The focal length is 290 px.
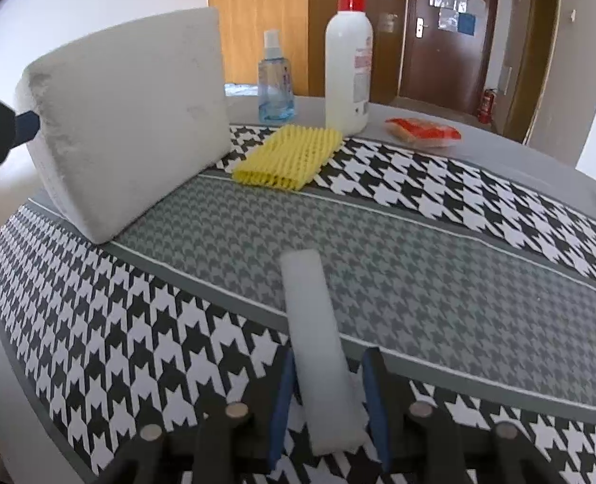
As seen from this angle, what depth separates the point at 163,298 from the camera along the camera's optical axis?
0.525 ft

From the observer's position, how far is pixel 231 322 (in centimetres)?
14.5

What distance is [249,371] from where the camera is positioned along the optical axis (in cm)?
12.4

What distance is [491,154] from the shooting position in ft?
0.959

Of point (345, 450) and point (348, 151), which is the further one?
point (348, 151)

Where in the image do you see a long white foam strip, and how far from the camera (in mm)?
(314, 331), 129 mm

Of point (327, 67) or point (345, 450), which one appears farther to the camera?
point (327, 67)

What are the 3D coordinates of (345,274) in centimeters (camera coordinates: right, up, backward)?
(2.7, -1.8, -16.4)

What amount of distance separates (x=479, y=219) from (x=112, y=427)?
0.277 metres

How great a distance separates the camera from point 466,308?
139 mm

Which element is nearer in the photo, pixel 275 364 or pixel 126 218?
pixel 275 364

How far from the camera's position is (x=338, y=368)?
115 mm

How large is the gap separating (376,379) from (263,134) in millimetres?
312

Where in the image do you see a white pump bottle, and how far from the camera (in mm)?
(349,55), 249 mm

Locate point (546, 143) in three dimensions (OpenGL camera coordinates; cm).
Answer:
(132.7, 60.8, -110.6)

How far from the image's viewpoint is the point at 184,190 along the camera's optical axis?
251 mm

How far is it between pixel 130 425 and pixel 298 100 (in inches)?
18.83

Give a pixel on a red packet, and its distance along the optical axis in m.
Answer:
[423,129], 0.280 m

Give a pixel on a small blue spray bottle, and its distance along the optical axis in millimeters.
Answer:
[274, 83], 335 millimeters

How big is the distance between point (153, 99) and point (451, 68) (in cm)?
375.2

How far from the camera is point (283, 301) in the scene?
153 millimetres
